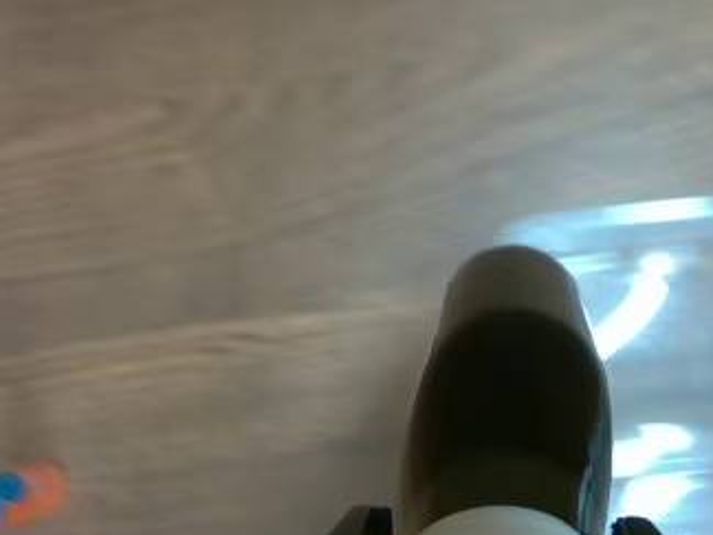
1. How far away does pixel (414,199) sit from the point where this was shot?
14.9 in
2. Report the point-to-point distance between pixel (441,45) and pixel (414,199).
3.3 in
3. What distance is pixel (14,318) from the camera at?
16.3 in
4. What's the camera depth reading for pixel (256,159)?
15.7 in
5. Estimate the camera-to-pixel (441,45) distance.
15.1 in
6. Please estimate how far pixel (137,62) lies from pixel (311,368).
7.5 in
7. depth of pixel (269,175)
15.6 in
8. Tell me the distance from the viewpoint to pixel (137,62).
16.4 in
